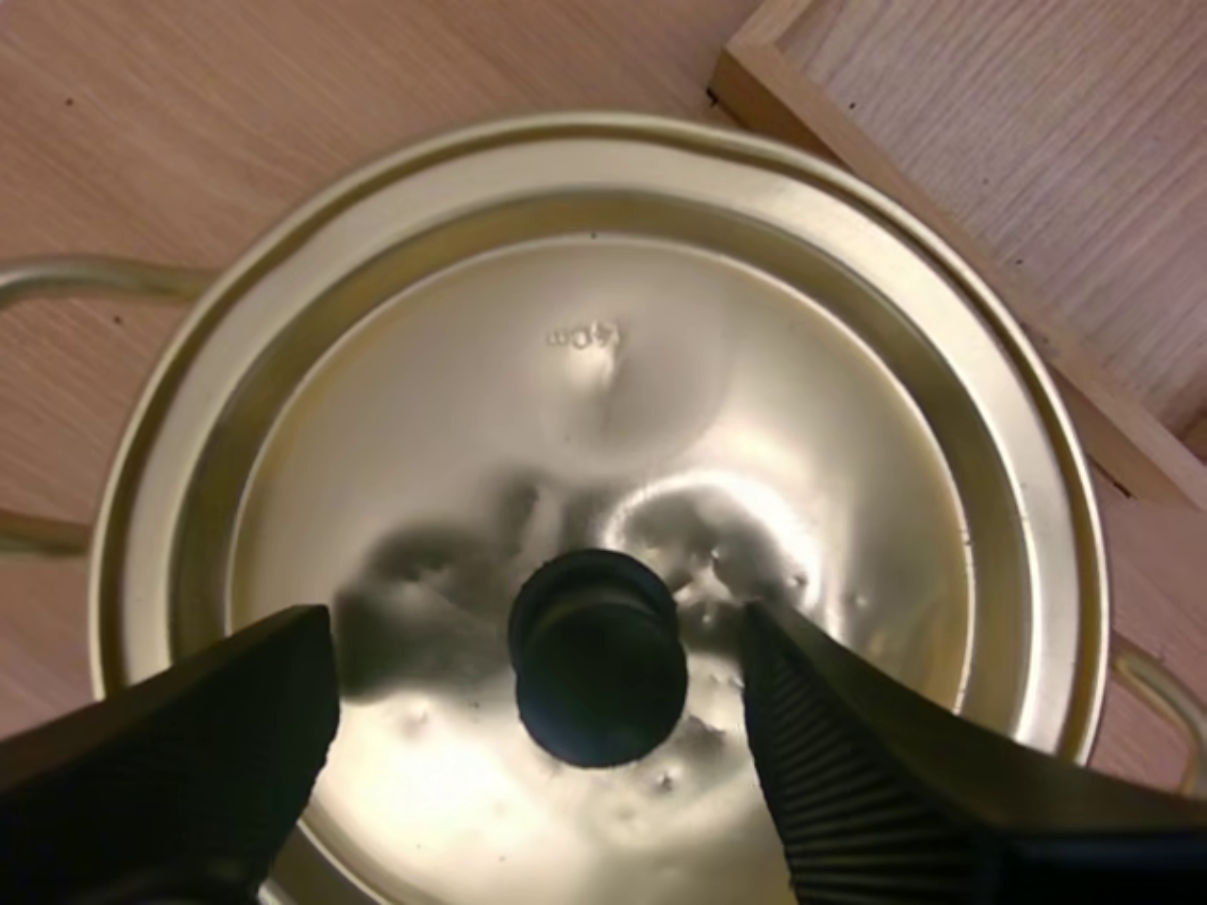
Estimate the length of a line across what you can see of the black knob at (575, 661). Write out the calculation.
True size ≈ 2.5 cm
Endpoints: (515, 671), (681, 645)
Size in the image = √((681 - 515)² + (671 - 645)²) = 168 px
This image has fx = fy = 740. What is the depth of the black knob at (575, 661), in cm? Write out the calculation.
Distance = focal length × true size / size in the image = 740 × 2.5 / 168 = 11.0 cm
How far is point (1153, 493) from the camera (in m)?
0.189
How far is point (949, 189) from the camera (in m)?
0.184
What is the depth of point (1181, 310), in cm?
18.8
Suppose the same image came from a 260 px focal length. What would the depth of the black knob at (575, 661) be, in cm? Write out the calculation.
Distance = focal length × true size / size in the image = 260 × 2.5 / 168 = 3.9 cm
